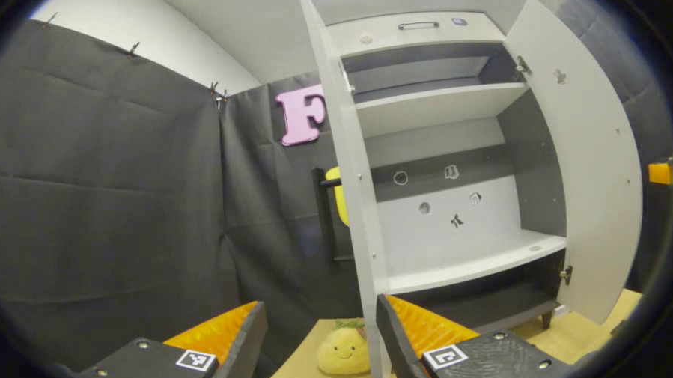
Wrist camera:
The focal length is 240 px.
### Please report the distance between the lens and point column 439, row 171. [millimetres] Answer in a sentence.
I'd say 688 millimetres.

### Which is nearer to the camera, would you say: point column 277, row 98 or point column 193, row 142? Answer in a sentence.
Point column 193, row 142 is closer to the camera.

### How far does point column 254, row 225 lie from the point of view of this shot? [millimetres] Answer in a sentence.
I'd estimate 985 millimetres.

